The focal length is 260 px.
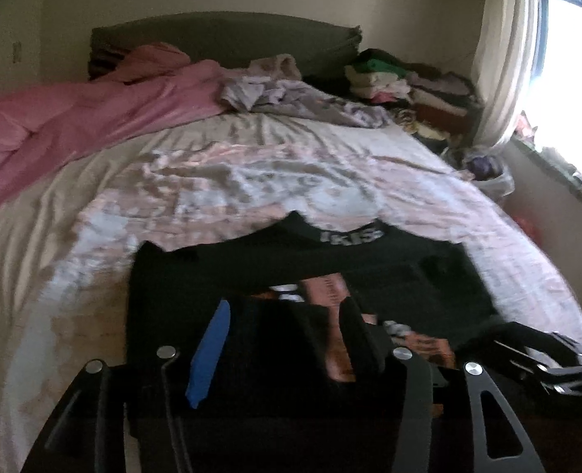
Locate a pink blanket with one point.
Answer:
(76, 115)

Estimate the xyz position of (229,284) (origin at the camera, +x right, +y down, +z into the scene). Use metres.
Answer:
(-0.057, 0.044, 0.228)

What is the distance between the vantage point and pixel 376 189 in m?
0.47

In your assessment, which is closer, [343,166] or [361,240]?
[361,240]

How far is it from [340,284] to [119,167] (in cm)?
48.9

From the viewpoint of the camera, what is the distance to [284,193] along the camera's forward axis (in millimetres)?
398

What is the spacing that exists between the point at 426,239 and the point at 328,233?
0.16 m

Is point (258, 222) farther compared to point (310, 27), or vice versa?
point (310, 27)

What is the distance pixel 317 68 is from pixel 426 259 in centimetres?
183.2

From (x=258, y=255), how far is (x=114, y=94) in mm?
758

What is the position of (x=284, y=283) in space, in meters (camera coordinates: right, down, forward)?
(-0.006, 0.044, 0.240)

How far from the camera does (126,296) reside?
0.21 m

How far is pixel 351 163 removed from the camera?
571 mm

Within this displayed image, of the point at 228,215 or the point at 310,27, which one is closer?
the point at 228,215

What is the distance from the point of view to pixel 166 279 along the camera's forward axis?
20.8cm

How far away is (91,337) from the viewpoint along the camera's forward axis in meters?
0.17

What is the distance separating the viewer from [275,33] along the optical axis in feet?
4.68

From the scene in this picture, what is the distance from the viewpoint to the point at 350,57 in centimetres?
162.4

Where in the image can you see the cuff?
[339, 355]
